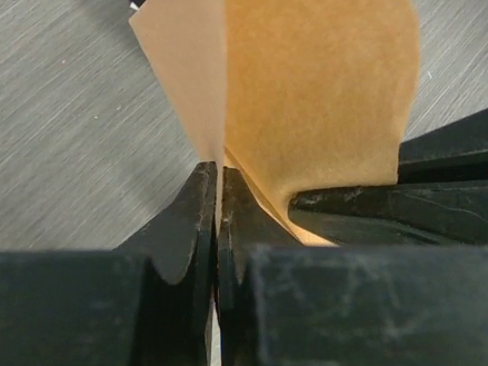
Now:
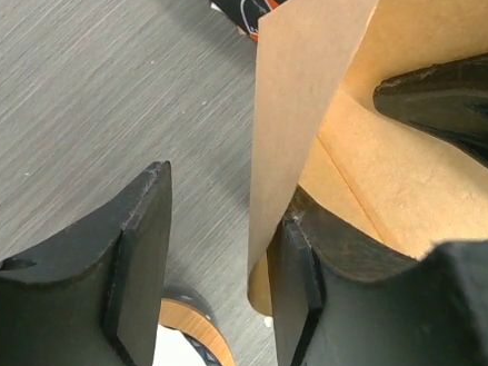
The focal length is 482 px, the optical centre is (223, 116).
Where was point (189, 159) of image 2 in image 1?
[101, 167]
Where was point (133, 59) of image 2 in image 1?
[42, 57]
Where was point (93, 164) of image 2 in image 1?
out of view
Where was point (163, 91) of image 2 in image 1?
[75, 94]
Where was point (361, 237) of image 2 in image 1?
on the gripper
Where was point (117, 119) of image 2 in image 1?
[21, 122]
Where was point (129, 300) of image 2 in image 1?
on the gripper
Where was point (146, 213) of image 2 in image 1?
on the gripper
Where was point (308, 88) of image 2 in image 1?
moved
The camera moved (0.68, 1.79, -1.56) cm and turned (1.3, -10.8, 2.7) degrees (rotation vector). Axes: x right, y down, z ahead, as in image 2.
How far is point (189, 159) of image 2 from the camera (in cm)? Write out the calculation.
Same point in image 1: (101, 167)
Lens distortion: small
Without the rotation = (101, 167) rotated by (-1.3, 10.8, -2.7) degrees = (197, 180)
Parallax in y = 180 - 159 = 21 px
Pixels from centre = 180 - 116 = 64 px
Depth = (focal length * move down - pixels from centre * move ahead) / parallax = (482 * 1.79 - 64 * (-1.56)) / 21 = (862.78 - (-99.84)) / 21 = 962.62 / 21 = 45.8 cm
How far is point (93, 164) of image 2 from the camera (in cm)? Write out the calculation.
Same point in image 1: out of view, so can't triangulate
Estimated depth ~ 44.4 cm
